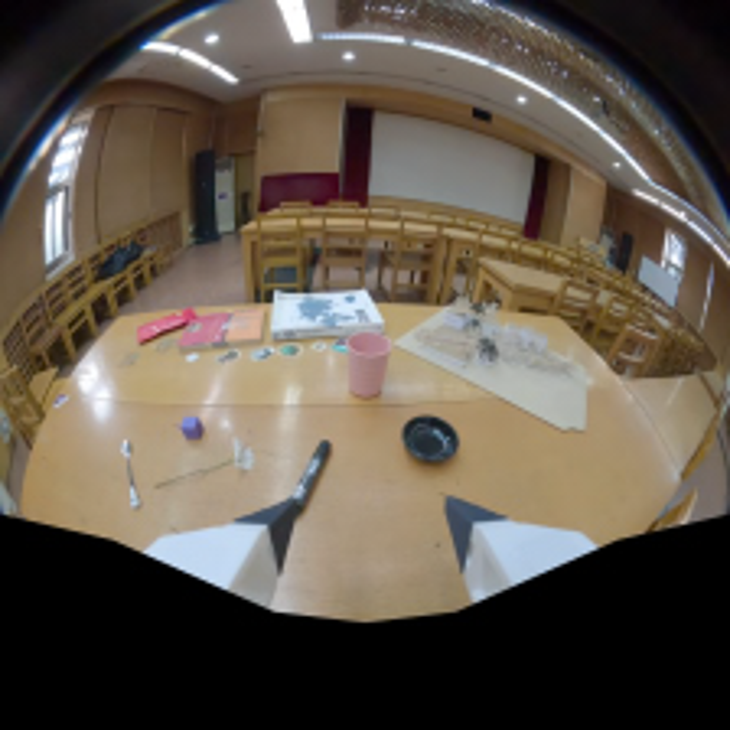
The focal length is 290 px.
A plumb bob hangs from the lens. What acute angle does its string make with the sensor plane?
37°
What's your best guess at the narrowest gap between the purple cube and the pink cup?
278 mm
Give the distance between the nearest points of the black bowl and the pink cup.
89 mm
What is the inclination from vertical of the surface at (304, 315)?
89°
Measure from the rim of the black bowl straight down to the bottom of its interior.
16 mm
